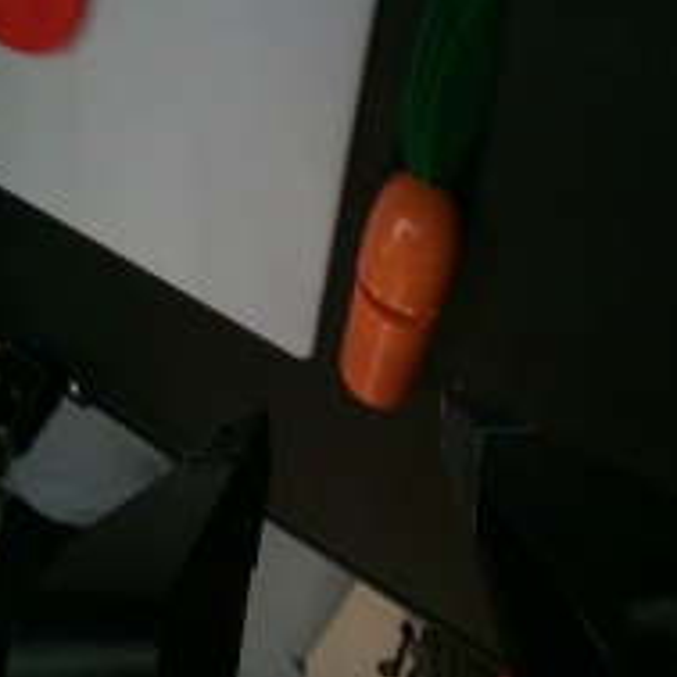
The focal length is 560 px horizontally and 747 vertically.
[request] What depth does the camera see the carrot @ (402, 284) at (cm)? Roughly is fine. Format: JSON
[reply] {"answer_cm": 24}
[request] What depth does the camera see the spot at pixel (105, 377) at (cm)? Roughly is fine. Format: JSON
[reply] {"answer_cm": 41}
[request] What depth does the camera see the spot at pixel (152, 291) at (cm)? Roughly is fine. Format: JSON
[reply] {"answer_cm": 35}
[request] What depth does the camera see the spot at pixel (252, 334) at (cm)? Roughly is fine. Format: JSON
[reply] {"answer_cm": 33}
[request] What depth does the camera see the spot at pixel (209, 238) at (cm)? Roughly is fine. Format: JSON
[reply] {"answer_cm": 31}
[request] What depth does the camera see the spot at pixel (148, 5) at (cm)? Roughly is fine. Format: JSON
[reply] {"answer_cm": 27}
